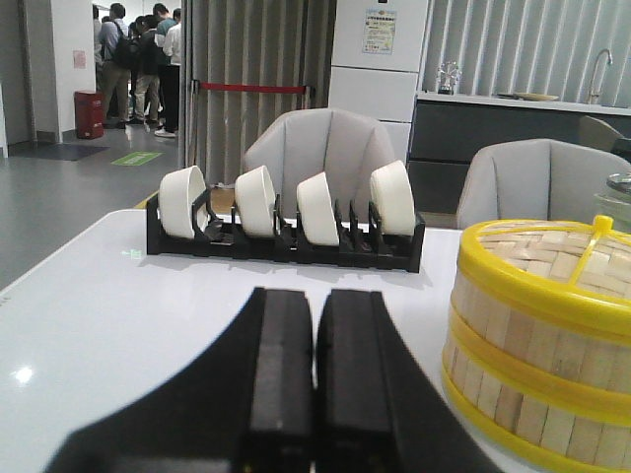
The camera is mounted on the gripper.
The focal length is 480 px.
Need depth of point <541, 324> from the camera. 34.6 cm
Let me know the depth of point <407, 64>. 312.7 cm
Measure point <407, 64> to point <385, 329>, straight line. 323.8 cm
What distance is point <109, 299> from the camera at? 56.7 cm
